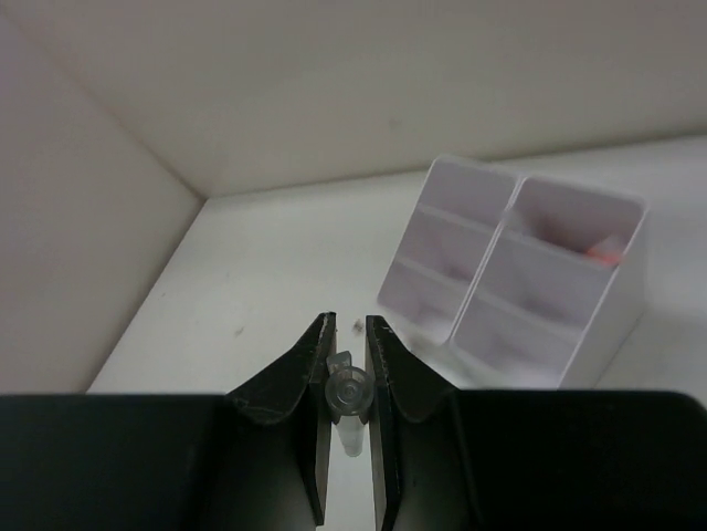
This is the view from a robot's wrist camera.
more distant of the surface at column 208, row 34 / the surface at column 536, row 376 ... the surface at column 208, row 34
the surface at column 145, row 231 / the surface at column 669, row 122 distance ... 84.1 centimeters
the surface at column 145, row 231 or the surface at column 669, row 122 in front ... the surface at column 669, row 122
